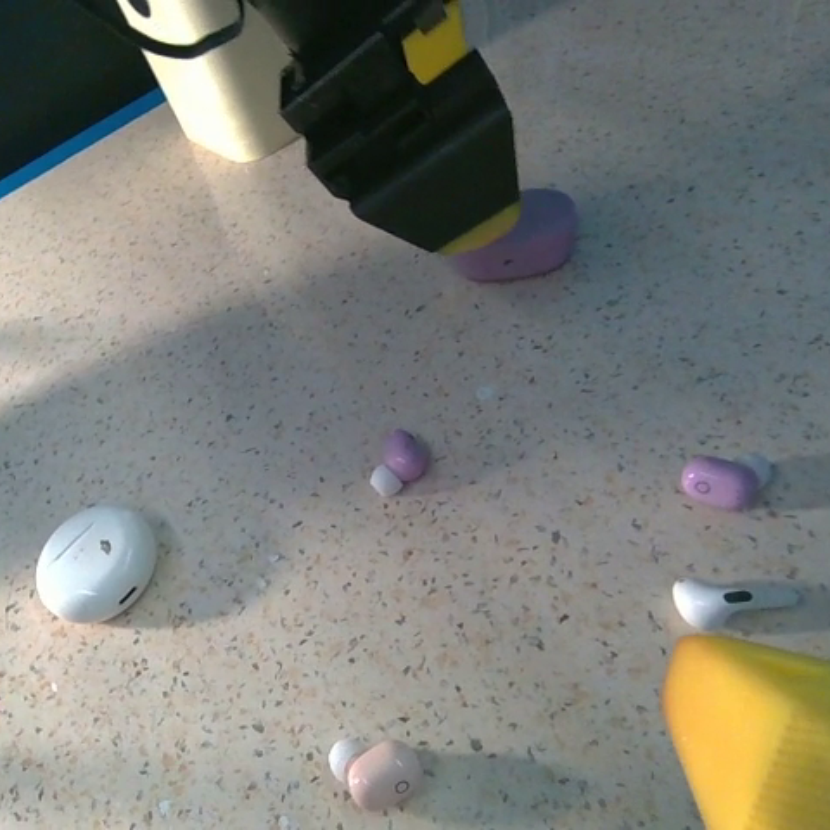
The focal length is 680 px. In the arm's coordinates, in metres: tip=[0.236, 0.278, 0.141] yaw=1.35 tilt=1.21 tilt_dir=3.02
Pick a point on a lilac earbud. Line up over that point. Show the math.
Lilac earbud: at (400, 457)
Where the gripper would land: below the image
Error right in the image: about -0.001 m
Error up in the image: about 0.128 m
Image right, in the arm's axes = (cos(yaw), sin(yaw)) = (cos(1.35), sin(1.35)) = (0.219, 0.976)
Image up, in the arm's axes = (-sin(yaw), cos(yaw)) = (-0.976, 0.219)
Move = error right * image right + error up * image up = -0.001 * (0.219, 0.976) + 0.128 * (-0.976, 0.219) = (-0.125, 0.027) m
Target = tip + move = (0.236, 0.278) + (-0.125, 0.027) = (0.111, 0.305) m
Length of the move = sqrt((-0.125)^2 + 0.027^2) = 0.128 m
Lined up to begin with (within 0.02 m)? 0.128 >= 0.02, so no
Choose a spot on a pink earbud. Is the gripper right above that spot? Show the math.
Pink earbud: at (381, 772)
Where the gripper would land: below the image
Error right in the image: about -0.017 m
Error up in the image: about 0.019 m
Image right, in the arm's axes = (cos(yaw), sin(yaw)) = (cos(1.35), sin(1.35)) = (0.219, 0.976)
Image up, in the arm's axes = (-sin(yaw), cos(yaw)) = (-0.976, 0.219)
Move = error right * image right + error up * image up = -0.017 * (0.219, 0.976) + 0.019 * (-0.976, 0.219) = (-0.022, -0.012) m
Target = tip + move = (0.236, 0.278) + (-0.022, -0.012) = (0.214, 0.266) m
Length of the move = sqrt((-0.022)^2 + (-0.012)^2) = 0.025 m
Lined up (within 0.02 m)? 0.025 >= 0.02, so no
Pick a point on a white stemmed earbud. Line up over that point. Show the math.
White stemmed earbud: at (728, 599)
Where the gripper would land: below the image
Error right in the image: about 0.088 m
Error up in the image: about 0.055 m
Image right, in the arm's axes = (cos(yaw), sin(yaw)) = (cos(1.35), sin(1.35)) = (0.219, 0.976)
Image up, in the arm's axes = (-sin(yaw), cos(yaw)) = (-0.976, 0.219)
Move = error right * image right + error up * image up = 0.088 * (0.219, 0.976) + 0.055 * (-0.976, 0.219) = (-0.034, 0.098) m
Target = tip + move = (0.236, 0.278) + (-0.034, 0.098) = (0.202, 0.376) m
Length of the move = sqrt((-0.034)^2 + 0.098^2) = 0.104 m
Lined up to begin with (within 0.02 m)? 0.104 >= 0.02, so no
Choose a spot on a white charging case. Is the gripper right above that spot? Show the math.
White charging case: at (97, 561)
Where the gripper would land: below the image
Error right in the image: about -0.121 m
Error up in the image: about 0.099 m
Image right, in the arm's axes = (cos(yaw), sin(yaw)) = (cos(1.35), sin(1.35)) = (0.219, 0.976)
Image up, in the arm's axes = (-sin(yaw), cos(yaw)) = (-0.976, 0.219)
Move = error right * image right + error up * image up = -0.121 * (0.219, 0.976) + 0.099 * (-0.976, 0.219) = (-0.123, -0.096) m
Target = tip + move = (0.236, 0.278) + (-0.123, -0.096) = (0.113, 0.182) m
Length of the move = sqrt((-0.123)^2 + (-0.096)^2) = 0.156 m
Lined up (within 0.02 m)? 0.156 >= 0.02, so no
